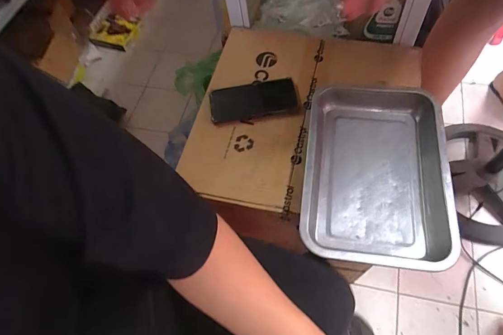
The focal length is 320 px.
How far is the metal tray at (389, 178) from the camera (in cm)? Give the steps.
Opposite edges: (381, 87), (381, 266)
Physical span across the line of sight ≈ 27.9 cm
Apparent span = 266 - 87 = 179 px
Depth = focal length * physical span / apparent span = 320 * 27.9 / 179 = 49.9 cm
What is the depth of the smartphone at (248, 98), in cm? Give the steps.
Opposite edges: (210, 109), (297, 93)
Physical span across the line of sight ≈ 16.7 cm
Apparent span = sqrt((297 - 210)^2 + (109 - 93)^2) = 88 px
Depth = focal length * physical span / apparent span = 320 * 16.7 / 88 = 60.7 cm
